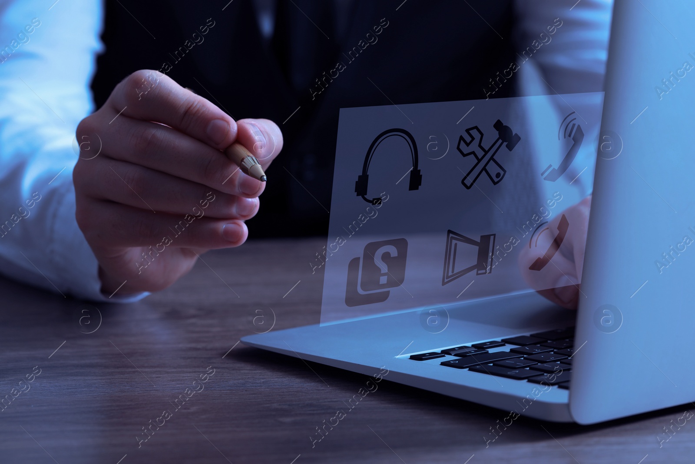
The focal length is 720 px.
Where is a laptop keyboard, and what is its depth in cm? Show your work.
Position in the image: (516, 358)
Edges: (410, 358), (571, 358)
Span in the image = 571 - 410 = 161 px
Actual span ~ 10.5 cm
Depth = focal length * actual span / span in the image = 720 * 10.5 / 161 = 47.0 cm
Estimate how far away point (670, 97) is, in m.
0.407
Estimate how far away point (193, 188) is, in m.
0.646
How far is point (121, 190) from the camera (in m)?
0.672
